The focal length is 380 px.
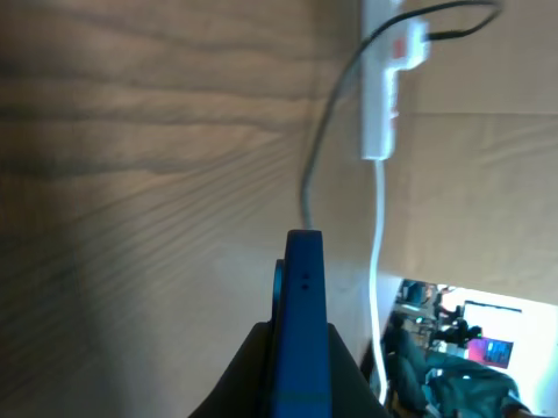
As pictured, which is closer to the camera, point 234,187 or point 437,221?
point 234,187

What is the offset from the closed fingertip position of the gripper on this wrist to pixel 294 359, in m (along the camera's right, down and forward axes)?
(-0.001, -0.007, -0.028)

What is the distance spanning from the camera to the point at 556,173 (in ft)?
2.259

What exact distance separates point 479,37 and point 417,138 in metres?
0.219

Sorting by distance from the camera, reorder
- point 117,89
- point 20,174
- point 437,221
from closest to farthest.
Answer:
1. point 20,174
2. point 117,89
3. point 437,221

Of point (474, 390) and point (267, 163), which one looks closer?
point (267, 163)

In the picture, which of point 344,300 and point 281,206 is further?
point 344,300

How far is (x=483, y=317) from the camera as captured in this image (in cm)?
253.2

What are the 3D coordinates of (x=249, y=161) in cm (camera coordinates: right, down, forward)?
(-1.7, -2.7, 21.9)

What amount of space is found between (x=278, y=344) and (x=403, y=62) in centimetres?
36.8

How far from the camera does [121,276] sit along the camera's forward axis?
0.146 meters

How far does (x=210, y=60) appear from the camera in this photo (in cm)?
17.8

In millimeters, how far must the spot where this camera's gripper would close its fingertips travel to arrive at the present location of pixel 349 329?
403

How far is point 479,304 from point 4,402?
2885 mm

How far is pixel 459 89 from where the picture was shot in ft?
2.401

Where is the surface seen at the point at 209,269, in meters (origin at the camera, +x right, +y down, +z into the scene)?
(-0.035, 0.031, 0.196)

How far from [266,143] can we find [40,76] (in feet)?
0.452

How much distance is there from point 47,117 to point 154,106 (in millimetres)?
44

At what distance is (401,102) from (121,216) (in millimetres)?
587

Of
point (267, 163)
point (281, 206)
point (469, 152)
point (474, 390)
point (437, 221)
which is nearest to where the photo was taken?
point (267, 163)

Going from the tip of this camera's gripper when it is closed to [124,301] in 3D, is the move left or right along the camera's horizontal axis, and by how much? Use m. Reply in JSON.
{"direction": "left", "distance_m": 0.063}

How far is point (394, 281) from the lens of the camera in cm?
77.3

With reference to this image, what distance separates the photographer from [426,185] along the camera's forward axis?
822mm

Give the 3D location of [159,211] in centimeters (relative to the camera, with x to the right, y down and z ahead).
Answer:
(-4.9, 0.1, 16.0)

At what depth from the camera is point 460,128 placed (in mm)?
751

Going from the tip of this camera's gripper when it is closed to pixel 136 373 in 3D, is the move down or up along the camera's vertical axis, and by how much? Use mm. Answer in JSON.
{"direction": "down", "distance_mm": 34}

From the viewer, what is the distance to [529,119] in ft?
2.251
